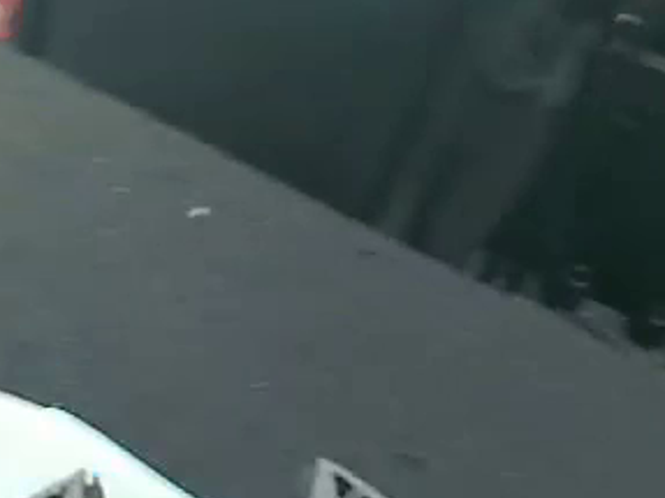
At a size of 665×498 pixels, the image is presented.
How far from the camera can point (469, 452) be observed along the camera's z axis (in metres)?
0.403

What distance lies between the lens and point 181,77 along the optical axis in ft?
2.562

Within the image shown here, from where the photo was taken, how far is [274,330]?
42.7cm

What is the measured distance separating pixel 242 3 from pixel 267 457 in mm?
442

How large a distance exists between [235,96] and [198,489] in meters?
0.466

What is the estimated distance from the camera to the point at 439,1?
2.332ft

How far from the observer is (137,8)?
2.504 ft

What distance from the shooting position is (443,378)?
0.431 m

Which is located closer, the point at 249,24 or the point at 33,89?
the point at 33,89

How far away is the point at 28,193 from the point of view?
0.452 m

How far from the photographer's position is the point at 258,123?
0.786 metres

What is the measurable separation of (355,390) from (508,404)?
0.207ft

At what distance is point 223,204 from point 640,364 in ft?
0.635

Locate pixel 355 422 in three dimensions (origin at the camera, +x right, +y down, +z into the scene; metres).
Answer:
(0.009, 0.066, 0.399)

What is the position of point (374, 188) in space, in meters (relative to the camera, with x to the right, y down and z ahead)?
(0.030, -0.045, 0.799)

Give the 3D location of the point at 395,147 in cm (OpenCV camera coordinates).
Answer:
(4.4, -7.3, 77.6)

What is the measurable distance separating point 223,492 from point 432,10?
0.442m

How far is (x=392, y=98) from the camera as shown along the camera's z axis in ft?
2.483

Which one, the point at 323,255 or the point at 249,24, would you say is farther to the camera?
the point at 249,24

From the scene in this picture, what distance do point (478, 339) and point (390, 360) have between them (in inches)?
1.78

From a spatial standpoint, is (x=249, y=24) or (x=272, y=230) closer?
(x=272, y=230)
